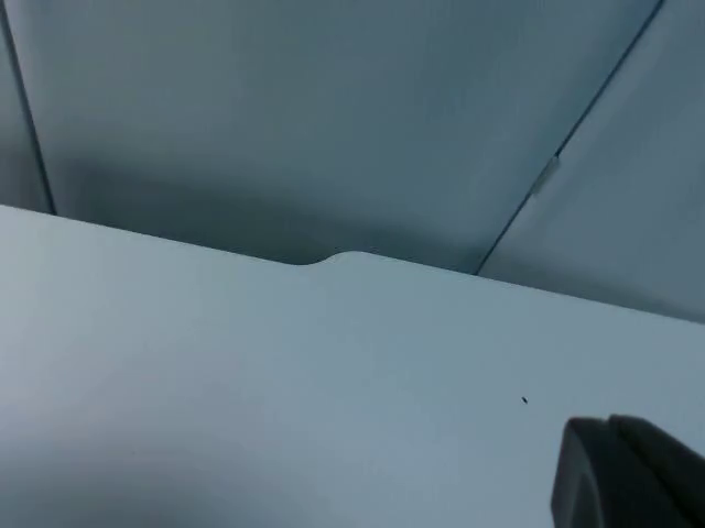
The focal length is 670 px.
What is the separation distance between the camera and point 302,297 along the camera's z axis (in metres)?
0.561

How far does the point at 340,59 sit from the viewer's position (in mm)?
468

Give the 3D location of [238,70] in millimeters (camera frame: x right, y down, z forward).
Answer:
(-82, -154, 490)

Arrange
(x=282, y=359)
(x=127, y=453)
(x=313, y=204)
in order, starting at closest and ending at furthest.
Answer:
1. (x=127, y=453)
2. (x=282, y=359)
3. (x=313, y=204)

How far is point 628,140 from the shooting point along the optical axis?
1.590ft

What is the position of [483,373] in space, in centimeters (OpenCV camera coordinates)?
(10.9, 7.5, 55.8)

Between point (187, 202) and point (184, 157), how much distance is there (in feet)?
0.194

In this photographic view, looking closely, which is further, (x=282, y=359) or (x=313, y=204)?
(x=313, y=204)

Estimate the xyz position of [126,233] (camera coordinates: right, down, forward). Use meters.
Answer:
(-0.186, -0.041, 0.558)

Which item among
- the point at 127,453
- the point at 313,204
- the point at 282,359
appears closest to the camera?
the point at 127,453

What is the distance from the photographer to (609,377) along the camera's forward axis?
1.914ft

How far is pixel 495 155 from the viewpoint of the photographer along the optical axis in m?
0.521

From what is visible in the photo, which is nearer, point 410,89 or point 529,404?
point 410,89

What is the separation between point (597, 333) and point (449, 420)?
177 mm

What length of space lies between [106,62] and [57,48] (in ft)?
0.117

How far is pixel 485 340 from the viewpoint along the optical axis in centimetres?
57.7

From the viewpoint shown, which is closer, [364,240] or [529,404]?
[529,404]

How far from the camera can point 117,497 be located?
0.443 m

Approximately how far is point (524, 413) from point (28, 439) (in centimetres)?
36.8

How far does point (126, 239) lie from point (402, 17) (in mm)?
284

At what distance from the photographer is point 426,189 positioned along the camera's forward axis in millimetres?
563

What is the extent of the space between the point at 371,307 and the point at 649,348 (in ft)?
0.846

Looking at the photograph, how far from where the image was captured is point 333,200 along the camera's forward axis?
0.591 meters
